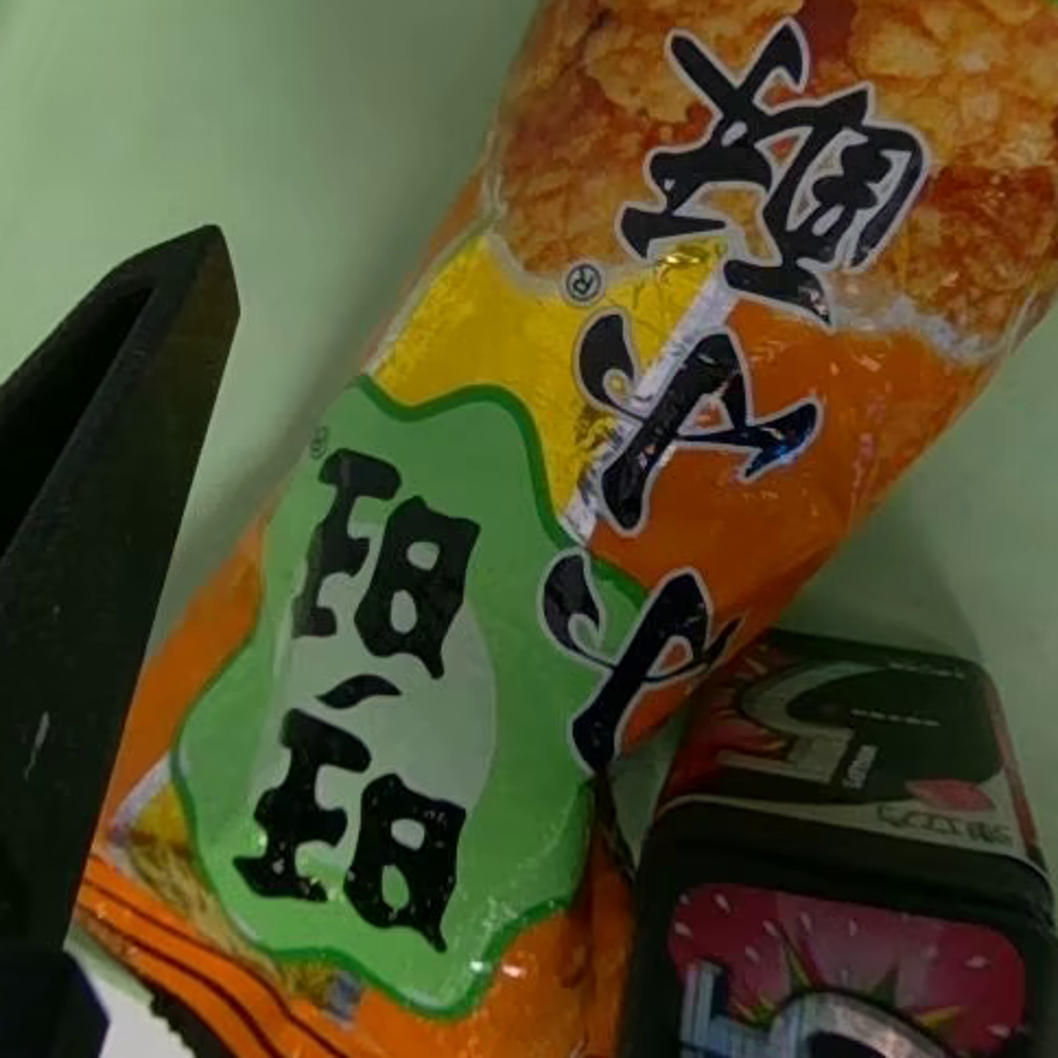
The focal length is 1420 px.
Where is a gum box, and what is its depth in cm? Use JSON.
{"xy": [844, 871], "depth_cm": 13.6}
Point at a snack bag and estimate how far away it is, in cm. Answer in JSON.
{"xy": [777, 195], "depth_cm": 15.3}
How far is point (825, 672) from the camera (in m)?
0.191
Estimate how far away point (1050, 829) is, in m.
0.212
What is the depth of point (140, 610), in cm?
9.7
